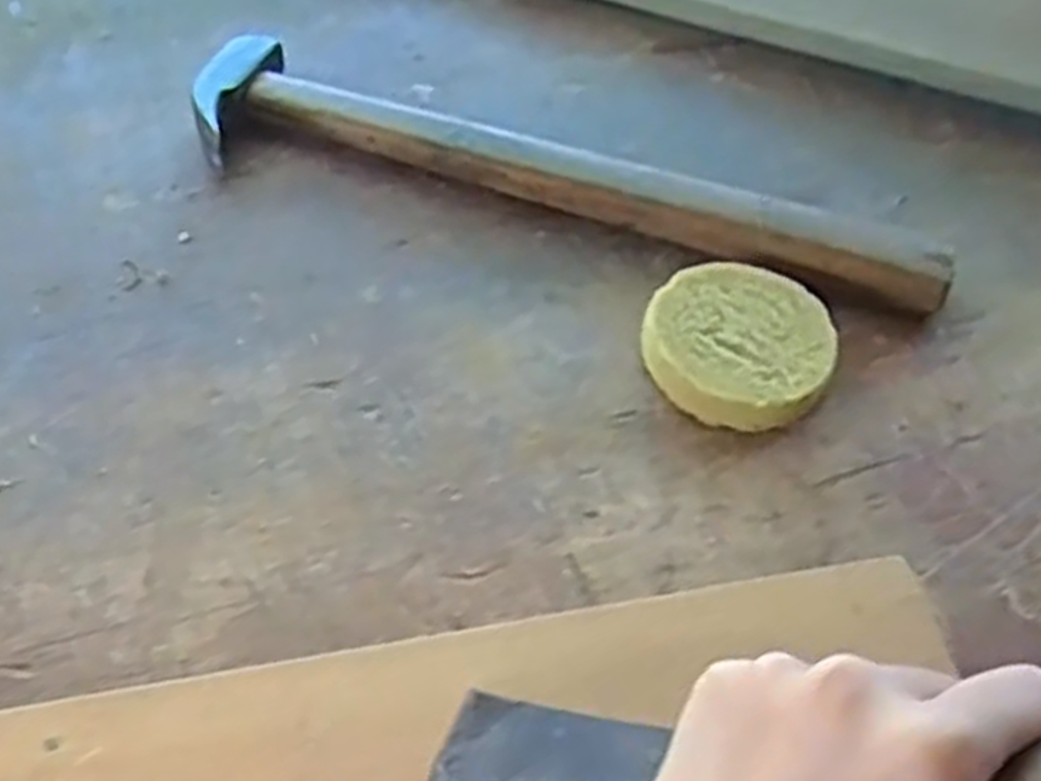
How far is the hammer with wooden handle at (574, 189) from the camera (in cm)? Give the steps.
Edge pixels: (190, 97), (953, 257)
True size ≈ 37.1 cm
Size in pixels = √((953 - 190)² + (257 - 97)²) = 780 px
Focal length ≈ 1120 px
Distance = focal length × true size / size in pixels = 1120 × 37.1 / 780 = 53.3 cm
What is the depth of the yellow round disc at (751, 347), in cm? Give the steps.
Edge pixels: (640, 346), (838, 346)
True size ≈ 8.5 cm
Size in pixels = 838 - 640 = 198 px
Distance = focal length × true size / size in pixels = 1120 × 8.5 / 198 = 48.1 cm
